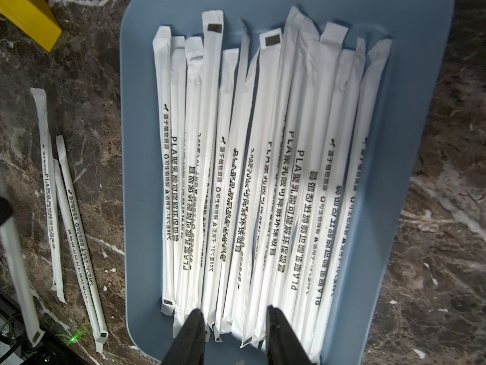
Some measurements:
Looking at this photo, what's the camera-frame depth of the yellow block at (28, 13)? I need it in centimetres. 20.3
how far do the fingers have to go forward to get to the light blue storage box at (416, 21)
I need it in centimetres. 7.1
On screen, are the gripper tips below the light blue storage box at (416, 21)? yes
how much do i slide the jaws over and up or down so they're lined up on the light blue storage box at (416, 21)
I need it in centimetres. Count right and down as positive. +9.2, -11.3
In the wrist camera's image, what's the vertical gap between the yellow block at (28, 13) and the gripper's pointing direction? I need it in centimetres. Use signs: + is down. -14.1
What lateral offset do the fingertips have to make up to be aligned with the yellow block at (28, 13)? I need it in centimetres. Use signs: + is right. -19.7
